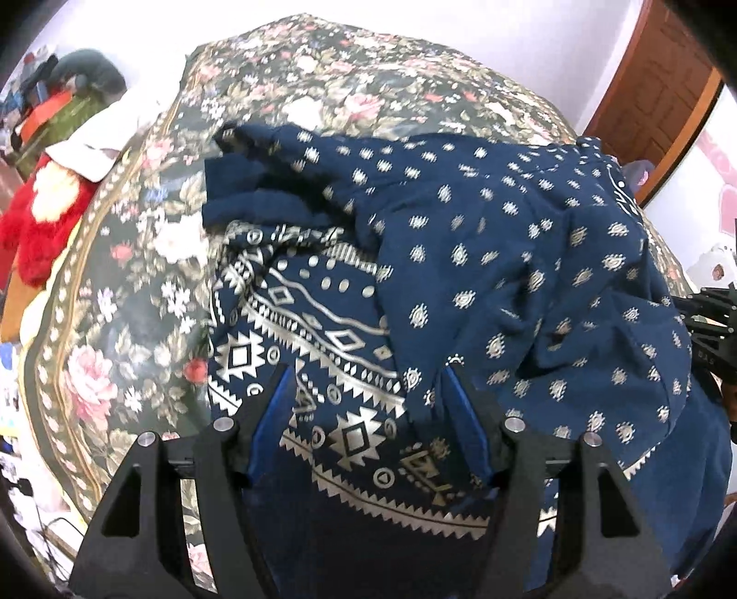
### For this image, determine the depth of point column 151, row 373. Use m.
Somewhere near 0.14 m.

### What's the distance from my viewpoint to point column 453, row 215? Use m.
It's about 0.18 m away.

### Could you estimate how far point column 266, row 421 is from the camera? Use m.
It's roughly 0.08 m from the lens.

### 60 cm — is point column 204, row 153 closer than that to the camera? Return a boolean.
True

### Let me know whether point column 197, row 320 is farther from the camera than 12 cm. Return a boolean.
True

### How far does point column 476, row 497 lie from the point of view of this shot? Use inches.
The camera is 4 in from point column 476, row 497.

